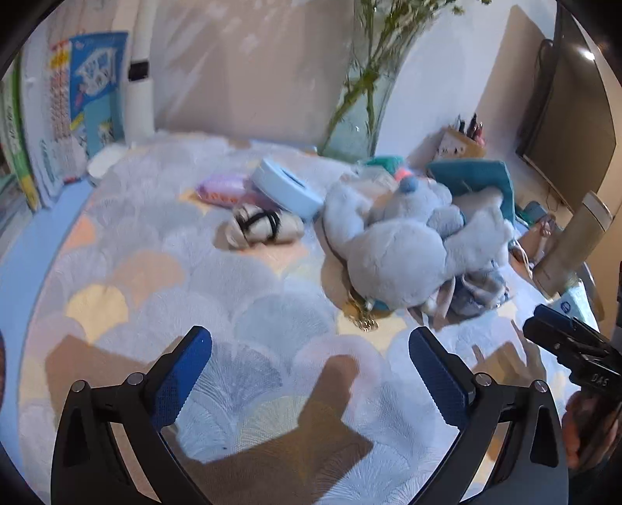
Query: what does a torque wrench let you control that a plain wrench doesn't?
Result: how tightly a fastener is turned
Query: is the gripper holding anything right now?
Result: no, jaws are open and empty
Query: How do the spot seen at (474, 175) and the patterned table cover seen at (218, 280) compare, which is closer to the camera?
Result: The patterned table cover.
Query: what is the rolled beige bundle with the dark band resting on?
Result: It's lying on the patterned table cover.
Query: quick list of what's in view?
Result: plush toy, patterned cloth, books, dark screen, plant stems in a vase, rolled beige bundle, gripper jaws
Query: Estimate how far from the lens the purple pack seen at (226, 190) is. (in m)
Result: 0.194 m.
